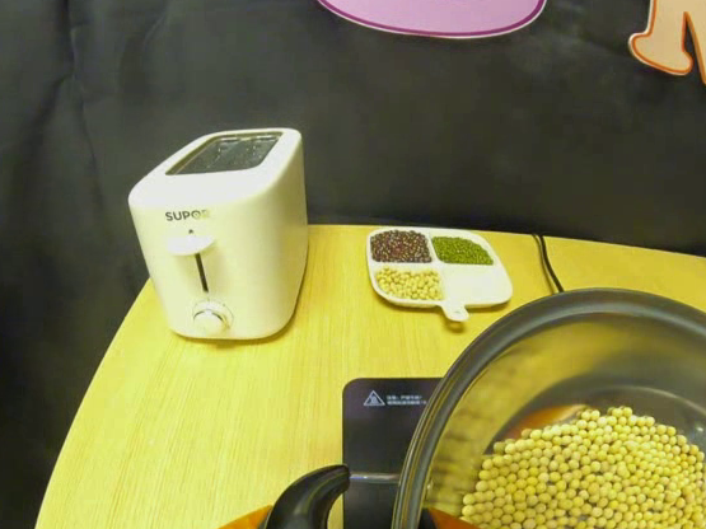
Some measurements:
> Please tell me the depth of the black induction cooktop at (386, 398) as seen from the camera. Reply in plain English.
The camera is 24.3 cm from the black induction cooktop at (386, 398).
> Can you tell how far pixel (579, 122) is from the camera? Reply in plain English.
I'd estimate 43.0 cm.
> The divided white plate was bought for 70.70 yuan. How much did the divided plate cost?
The divided plate cost 70.70 yuan.
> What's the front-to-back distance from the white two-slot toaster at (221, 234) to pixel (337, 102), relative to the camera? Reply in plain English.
The gap is 15.6 cm.
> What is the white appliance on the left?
It is a toaster.
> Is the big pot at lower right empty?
No, it has yellow beans in it.
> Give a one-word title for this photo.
Kitchen
